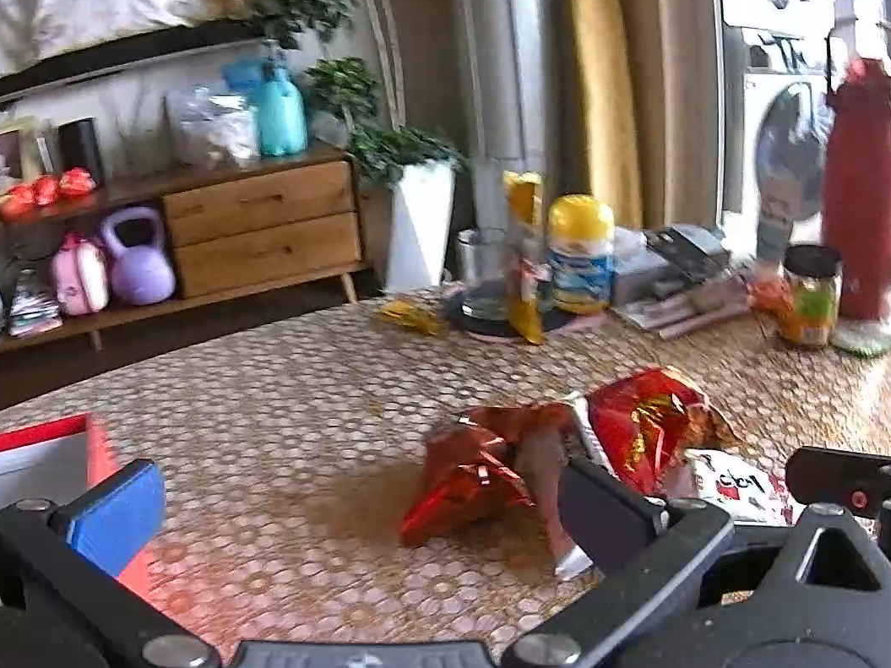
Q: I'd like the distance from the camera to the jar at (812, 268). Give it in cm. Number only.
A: 45.1
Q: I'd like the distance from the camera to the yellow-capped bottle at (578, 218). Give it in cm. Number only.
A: 55.7
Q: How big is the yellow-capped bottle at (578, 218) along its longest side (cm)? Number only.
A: 11.4
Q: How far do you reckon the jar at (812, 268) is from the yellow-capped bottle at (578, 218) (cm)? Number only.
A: 22.8
